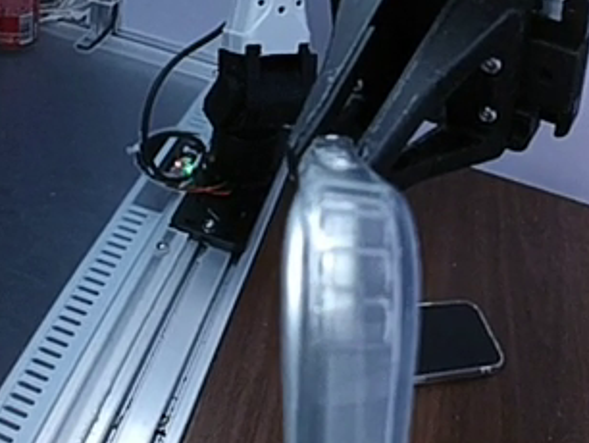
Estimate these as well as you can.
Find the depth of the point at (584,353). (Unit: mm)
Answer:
554 millimetres
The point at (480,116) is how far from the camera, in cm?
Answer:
21.6 centimetres
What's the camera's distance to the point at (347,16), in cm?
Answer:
20.7 centimetres
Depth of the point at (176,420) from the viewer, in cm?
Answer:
43.2 centimetres
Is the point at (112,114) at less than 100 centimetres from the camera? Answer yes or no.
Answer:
Yes
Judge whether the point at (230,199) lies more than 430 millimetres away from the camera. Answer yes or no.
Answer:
Yes
